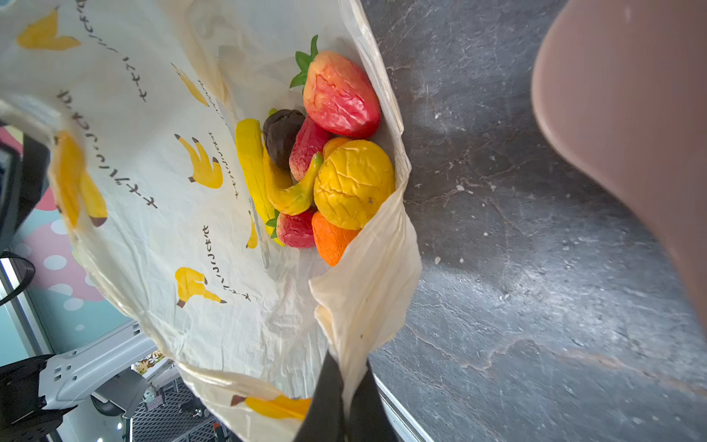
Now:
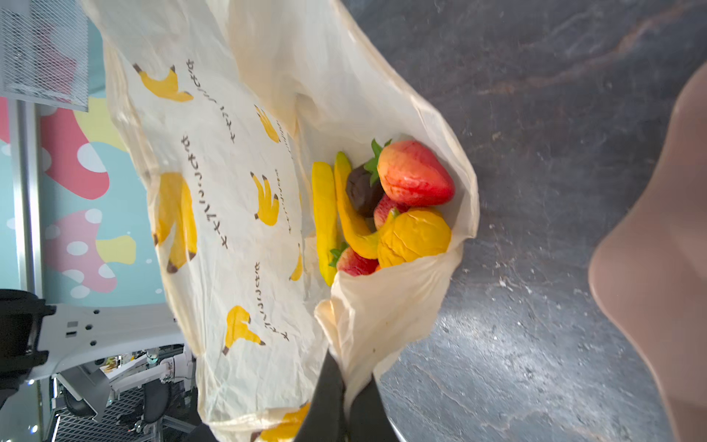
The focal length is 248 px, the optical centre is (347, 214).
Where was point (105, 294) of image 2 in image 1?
[100, 302]
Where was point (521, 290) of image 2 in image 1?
[483, 189]
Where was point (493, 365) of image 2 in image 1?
[463, 295]
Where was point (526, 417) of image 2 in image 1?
[509, 349]
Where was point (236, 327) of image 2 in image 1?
moved
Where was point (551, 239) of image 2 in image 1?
[511, 104]
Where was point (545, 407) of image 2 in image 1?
[529, 333]
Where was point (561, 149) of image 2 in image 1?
out of view
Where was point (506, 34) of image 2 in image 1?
out of view
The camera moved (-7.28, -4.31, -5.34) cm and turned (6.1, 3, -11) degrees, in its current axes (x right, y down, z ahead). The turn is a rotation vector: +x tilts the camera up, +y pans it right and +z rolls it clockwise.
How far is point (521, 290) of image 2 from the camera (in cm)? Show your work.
Same point in image 1: (483, 189)
Lens distortion: small
Without the rotation = (483, 189) rotated by (-6.1, -3, 11) degrees = (466, 240)
Shift in x = 466 - 521 = -55 px
Pixels from centre = 466 - 347 = 119 px
Depth = (focal length · move right - pixels from centre · move ahead) / shift = (248 · (-7.28) - 119 · (-5.34)) / (-55) = (-1805.44 - (-635.46)) / (-55) = -1169.98 / (-55) = 21.3 cm
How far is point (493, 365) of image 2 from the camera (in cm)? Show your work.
Same point in image 1: (463, 295)
Lens distortion: small, but non-square pixels can throw off triangulation
Estimated depth ≈ 22.6 cm
